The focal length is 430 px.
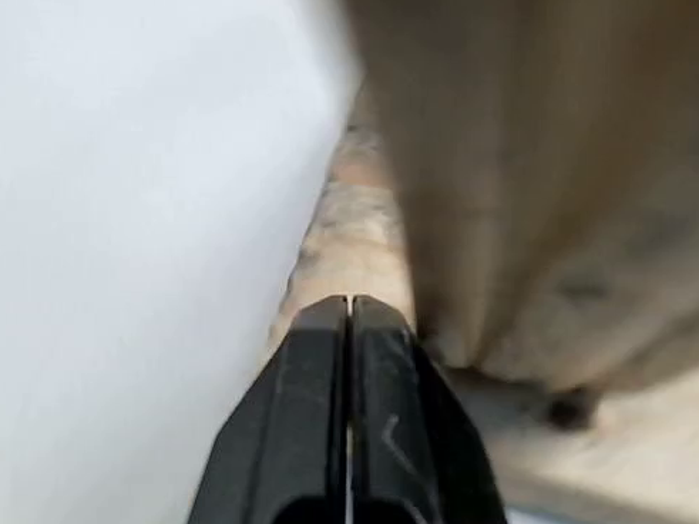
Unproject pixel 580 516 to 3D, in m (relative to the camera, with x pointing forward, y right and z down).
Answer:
(0.085, 0.045, 0.050)

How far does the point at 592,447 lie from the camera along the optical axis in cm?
8.5

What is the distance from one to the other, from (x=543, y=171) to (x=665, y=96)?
14 millimetres

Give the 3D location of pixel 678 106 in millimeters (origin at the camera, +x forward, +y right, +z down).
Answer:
(44, 32, -15)

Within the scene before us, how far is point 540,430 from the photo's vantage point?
8.7 centimetres

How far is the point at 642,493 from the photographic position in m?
0.08

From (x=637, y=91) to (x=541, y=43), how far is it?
0.01 metres

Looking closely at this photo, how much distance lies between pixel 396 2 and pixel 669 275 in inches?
2.02

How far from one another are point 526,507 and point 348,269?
0.06 meters

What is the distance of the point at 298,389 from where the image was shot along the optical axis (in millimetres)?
64

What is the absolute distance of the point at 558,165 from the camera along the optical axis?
5.4 centimetres

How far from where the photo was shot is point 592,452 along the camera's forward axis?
0.279 ft

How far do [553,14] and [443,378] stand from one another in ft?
0.16

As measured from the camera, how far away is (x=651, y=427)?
0.284 feet

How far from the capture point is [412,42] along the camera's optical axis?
1.82 inches

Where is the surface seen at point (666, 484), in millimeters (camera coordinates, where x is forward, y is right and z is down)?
(83, 61, 43)

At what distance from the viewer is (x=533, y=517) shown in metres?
0.09

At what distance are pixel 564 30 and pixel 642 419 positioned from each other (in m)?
0.08
